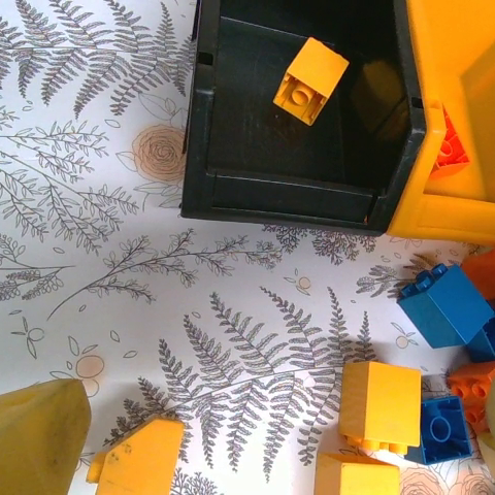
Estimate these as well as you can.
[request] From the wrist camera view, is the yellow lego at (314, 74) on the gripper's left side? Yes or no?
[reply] no
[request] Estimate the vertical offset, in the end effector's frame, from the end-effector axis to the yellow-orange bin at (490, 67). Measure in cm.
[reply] up 6.3 cm
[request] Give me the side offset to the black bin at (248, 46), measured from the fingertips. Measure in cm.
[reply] left 2.6 cm
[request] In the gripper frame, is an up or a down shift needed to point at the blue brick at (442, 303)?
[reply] down
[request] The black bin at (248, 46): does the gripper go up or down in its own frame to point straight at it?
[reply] up
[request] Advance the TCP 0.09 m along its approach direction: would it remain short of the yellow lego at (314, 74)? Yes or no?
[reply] yes
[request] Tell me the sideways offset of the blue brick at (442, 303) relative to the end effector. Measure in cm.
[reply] right 9.3 cm
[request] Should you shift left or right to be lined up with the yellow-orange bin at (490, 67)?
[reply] right
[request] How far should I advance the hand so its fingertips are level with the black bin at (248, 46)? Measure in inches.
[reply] 10.0 in
